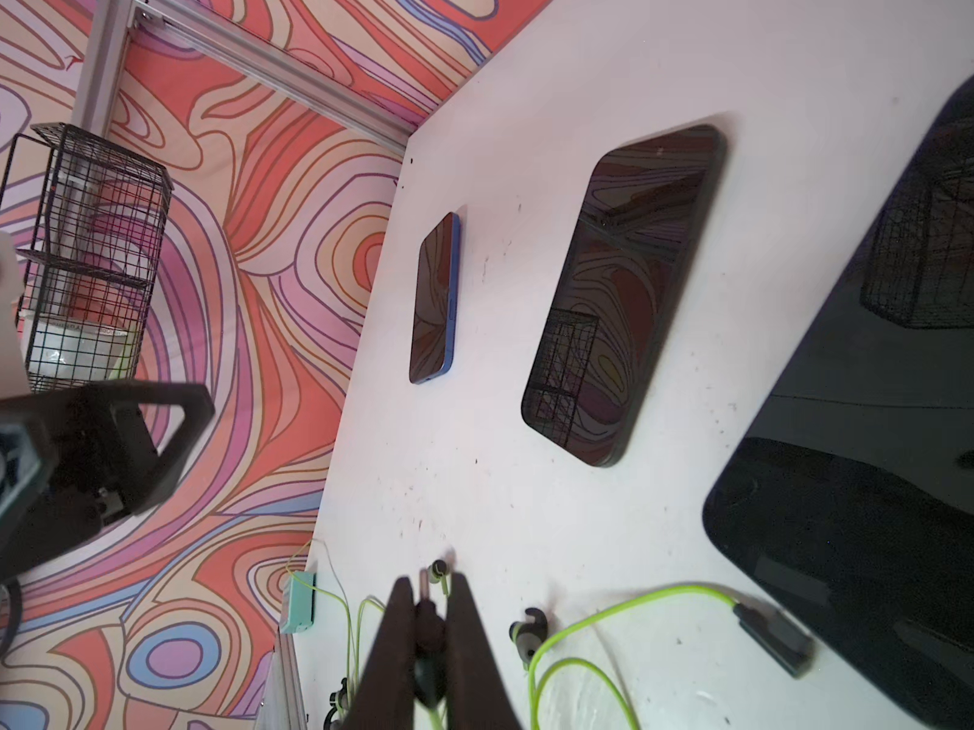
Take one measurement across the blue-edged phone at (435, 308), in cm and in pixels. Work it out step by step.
True size ≈ 15.2 cm
Edge pixels: (430, 378), (443, 218)
Size in pixels = √((443 − 430)² + (378 − 218)²) = 161 px
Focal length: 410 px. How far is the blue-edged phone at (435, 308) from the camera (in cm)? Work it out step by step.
Depth = focal length × true size ÷ size in pixels = 410 × 15.2 ÷ 161 = 38.7 cm
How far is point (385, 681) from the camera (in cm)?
6.4
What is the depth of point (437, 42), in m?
0.466
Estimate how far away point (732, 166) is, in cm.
17.2
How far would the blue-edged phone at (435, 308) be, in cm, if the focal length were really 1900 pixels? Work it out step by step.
Depth = focal length × true size ÷ size in pixels = 1900 × 15.2 ÷ 161 = 179.4 cm
